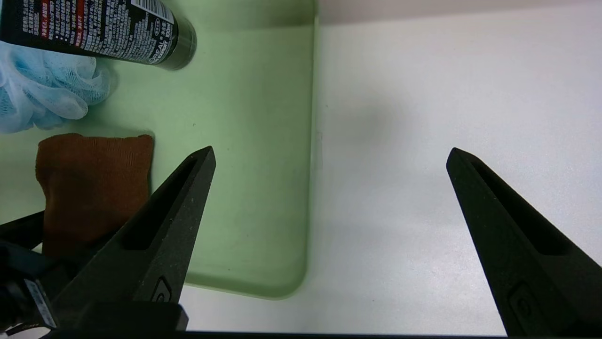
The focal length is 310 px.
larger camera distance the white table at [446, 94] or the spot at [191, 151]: the spot at [191, 151]
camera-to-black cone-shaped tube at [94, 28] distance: 19.2 cm
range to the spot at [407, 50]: 23.7 cm
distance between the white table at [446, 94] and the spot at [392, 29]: 6.6 cm
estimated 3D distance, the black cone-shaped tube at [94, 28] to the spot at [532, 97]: 30.0 cm
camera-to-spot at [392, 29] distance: 24.0 cm
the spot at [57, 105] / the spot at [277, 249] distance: 21.9 cm
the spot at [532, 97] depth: 21.7 cm
